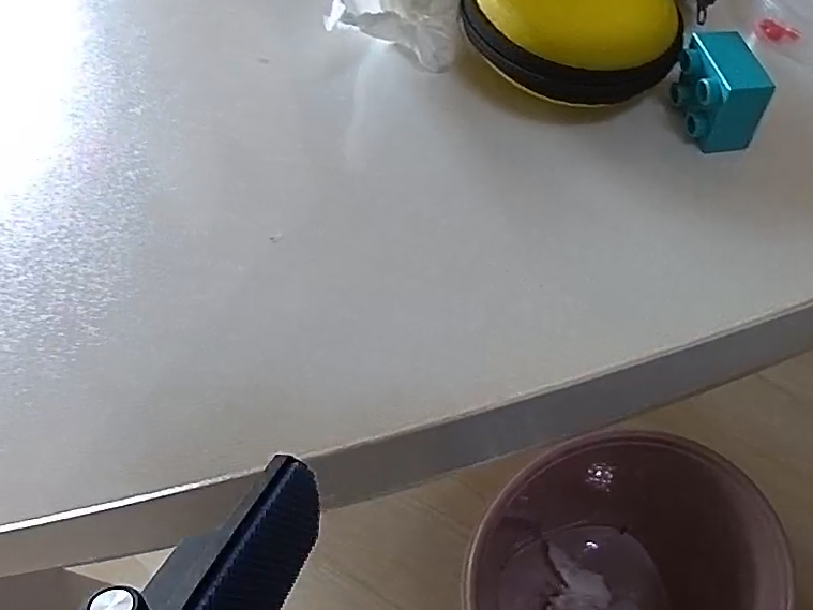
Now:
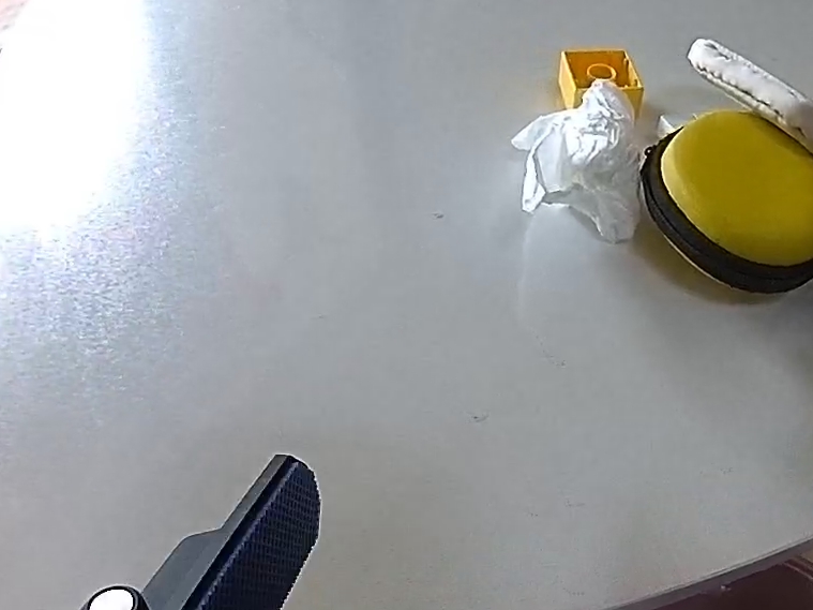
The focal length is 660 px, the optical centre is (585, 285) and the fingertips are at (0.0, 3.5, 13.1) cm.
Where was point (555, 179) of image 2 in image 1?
[368, 8]
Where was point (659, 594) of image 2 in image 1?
[475, 414]
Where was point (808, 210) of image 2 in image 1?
[638, 22]
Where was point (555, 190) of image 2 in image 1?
[363, 13]
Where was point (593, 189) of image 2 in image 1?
[414, 19]
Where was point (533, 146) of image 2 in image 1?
out of view
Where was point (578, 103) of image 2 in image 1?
out of view
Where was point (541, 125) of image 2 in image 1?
out of view
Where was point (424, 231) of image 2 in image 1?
[250, 76]
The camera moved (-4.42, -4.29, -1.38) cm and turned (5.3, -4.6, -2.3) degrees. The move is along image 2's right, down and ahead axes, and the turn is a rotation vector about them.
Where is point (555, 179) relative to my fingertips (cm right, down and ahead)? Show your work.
Same point in image 1: (368, 8)
Lens distortion: too large to triangulate
Estimated depth: about 24.0 cm
Right of the camera = (x - centre x) * depth / focal length = (555 - 585) * 24.0 / 660 = -1.1 cm
Down from the camera = (y - centre y) * depth / focal length = (179 - 285) * 24.0 / 660 = -3.9 cm
Offset = (right, down, depth) - fingertips = (-1.1, -3.9, 24.0) - (0.0, 3.5, 13.1) = (-1.1, -7.4, 10.9) cm
Between the fingers? no
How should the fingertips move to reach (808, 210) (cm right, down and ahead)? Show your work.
Same point in image 1: (638, 22)
Lens distortion: too large to triangulate
Estimated depth: about 23.4 cm
Right of the camera: about 8.3 cm
Down from the camera: about -2.8 cm
Offset = (right, down, depth) - fingertips = (8.3, -2.8, 23.4) - (0.0, 3.5, 13.1) = (8.3, -6.3, 10.3) cm
Between the fingers? no
